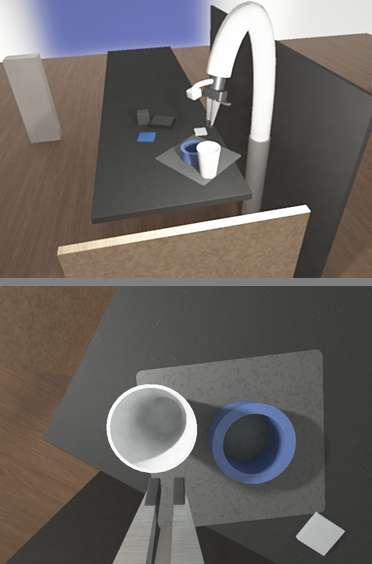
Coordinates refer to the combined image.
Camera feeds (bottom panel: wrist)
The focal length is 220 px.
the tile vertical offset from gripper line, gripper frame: down: 196 mm
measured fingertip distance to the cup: 183 mm
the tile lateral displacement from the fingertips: right: 216 mm
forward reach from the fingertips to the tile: 133 mm
